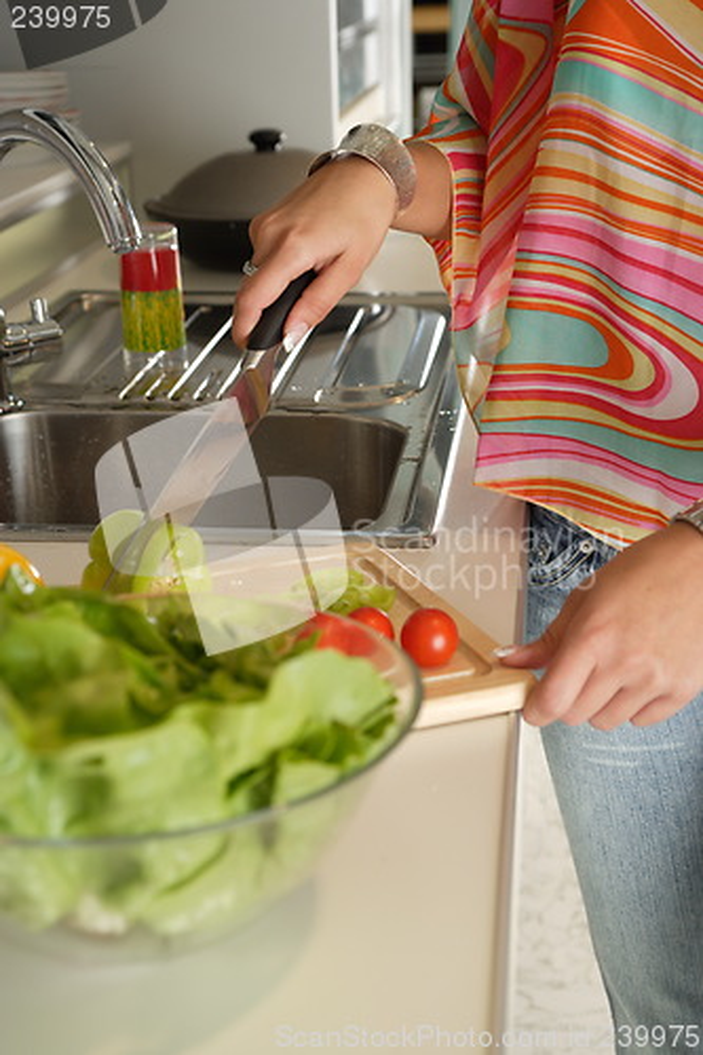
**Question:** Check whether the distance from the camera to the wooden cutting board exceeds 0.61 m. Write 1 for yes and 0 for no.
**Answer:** 1

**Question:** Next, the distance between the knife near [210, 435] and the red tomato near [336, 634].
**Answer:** 0.3 m

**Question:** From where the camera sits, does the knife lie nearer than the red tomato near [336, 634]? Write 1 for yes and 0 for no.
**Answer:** 0

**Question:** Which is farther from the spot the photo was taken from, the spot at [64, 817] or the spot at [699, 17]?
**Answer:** the spot at [699, 17]

